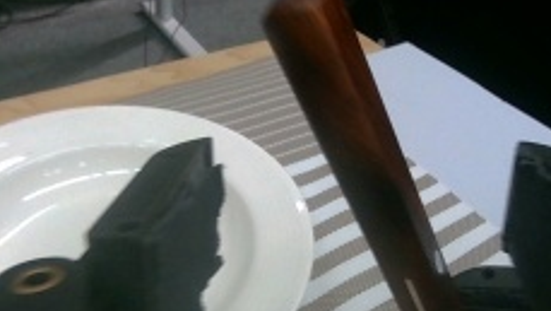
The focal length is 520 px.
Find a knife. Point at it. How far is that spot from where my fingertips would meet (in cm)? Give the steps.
Where the fingertips would meet: pixel (363, 192), depth: about 11.2 cm
Knife: pixel (306, 20), depth: about 7.8 cm
Ahead = object depth - fingertip depth = 7.8 - 11.2 = -3.4 cm
Right of the fingertips: about -1.2 cm
Down from the fingertips: about -2.8 cm
Distance = sqrt(ahead^2 + right^2 + down^2) = sqrt((-3.4)^2 + (-1.2)^2 + (-2.8)^2) = 4.6 cm
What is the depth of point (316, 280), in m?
0.300
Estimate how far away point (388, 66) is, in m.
0.513
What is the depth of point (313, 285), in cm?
29.6
